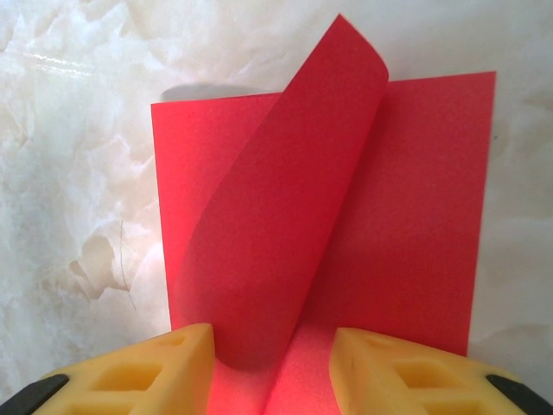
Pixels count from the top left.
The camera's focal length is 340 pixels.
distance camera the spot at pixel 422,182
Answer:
7.2 cm
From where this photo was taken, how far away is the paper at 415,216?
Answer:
7.4 cm
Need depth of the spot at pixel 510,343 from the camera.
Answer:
7.0 cm
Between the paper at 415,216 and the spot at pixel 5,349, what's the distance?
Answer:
27.8 cm
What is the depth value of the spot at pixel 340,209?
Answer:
8.0 cm
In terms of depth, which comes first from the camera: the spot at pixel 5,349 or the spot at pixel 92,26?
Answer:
the spot at pixel 92,26
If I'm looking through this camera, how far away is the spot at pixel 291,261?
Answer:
8.7 cm
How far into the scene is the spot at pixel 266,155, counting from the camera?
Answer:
8.5 cm
